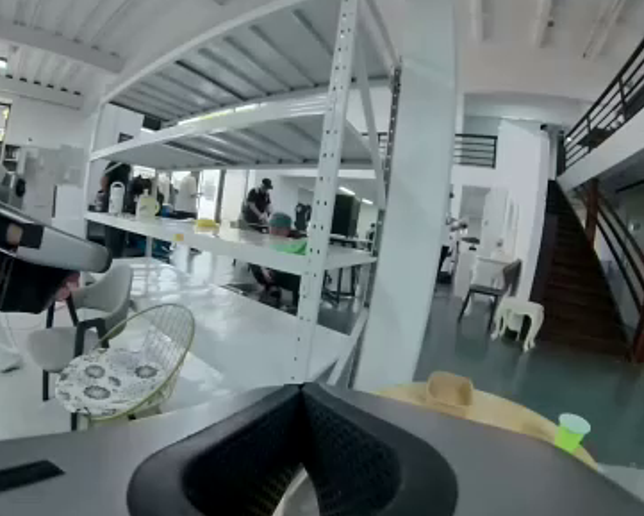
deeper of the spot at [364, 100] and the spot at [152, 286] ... spot at [152, 286]
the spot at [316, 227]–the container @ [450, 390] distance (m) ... 0.598
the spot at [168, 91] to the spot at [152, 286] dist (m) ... 1.199
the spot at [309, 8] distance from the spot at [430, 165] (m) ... 0.720
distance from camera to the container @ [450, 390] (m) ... 0.701
